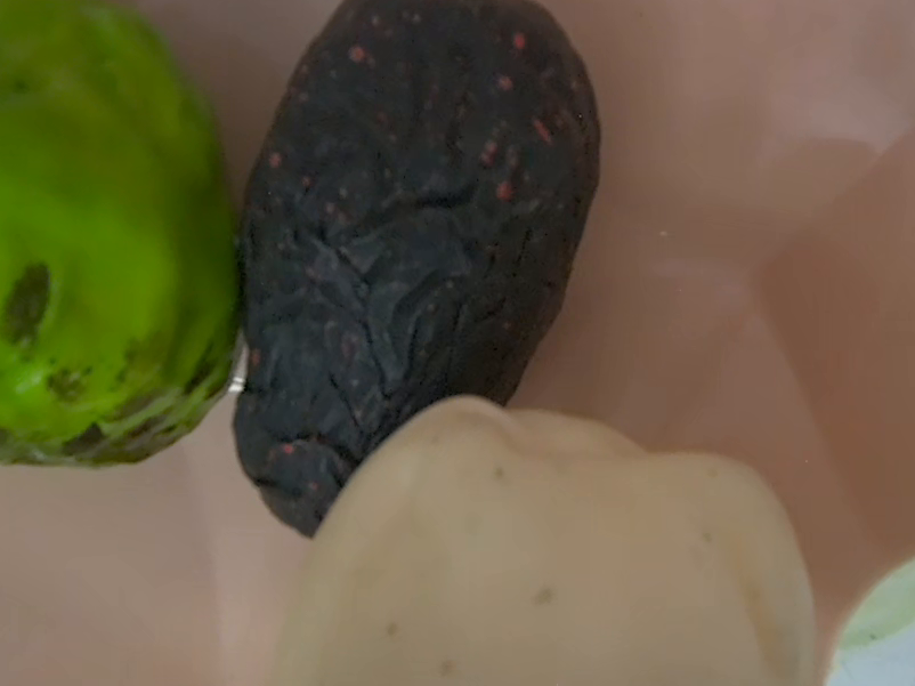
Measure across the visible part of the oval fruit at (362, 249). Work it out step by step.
True size ≈ 4.6 cm
Edge pixels: (243, 212), (558, 311)
Apparent size = √((558 - 243)² + (311 - 212)²) = 330 px
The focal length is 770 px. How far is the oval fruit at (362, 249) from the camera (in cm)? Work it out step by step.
Depth = focal length · true size / apparent size = 770 · 4.6 / 330 = 10.7 cm
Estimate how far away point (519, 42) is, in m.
0.107
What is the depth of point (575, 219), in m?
0.112
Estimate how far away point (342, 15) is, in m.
0.108
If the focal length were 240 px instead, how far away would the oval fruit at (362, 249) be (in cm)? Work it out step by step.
Depth = focal length · true size / apparent size = 240 · 4.6 / 330 = 3.3 cm
